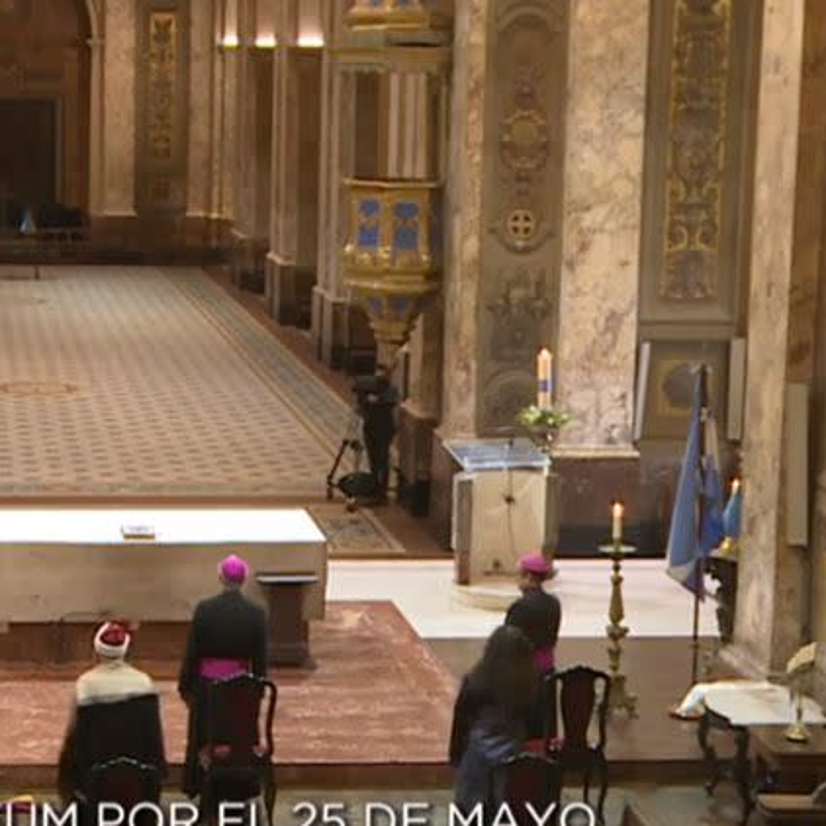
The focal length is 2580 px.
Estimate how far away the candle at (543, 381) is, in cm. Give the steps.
Opposite edges: (544, 347), (545, 409)
Real size ≈ 35.2 cm
Size in pixels = √((545 − 544)² + (409 − 347)²) = 62 px
Depth = focal length × real size / size in pixels = 2580 × 35.2 / 62 = 1464.8 cm
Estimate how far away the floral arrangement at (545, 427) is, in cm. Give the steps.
Opposite edges: (517, 414), (559, 437)
Real size ≈ 27.7 cm
Size in pixels = √((559 − 517)² + (437 − 414)²) = 48 px
Depth = focal length × real size / size in pixels = 2580 × 27.7 / 48 = 1488.9 cm
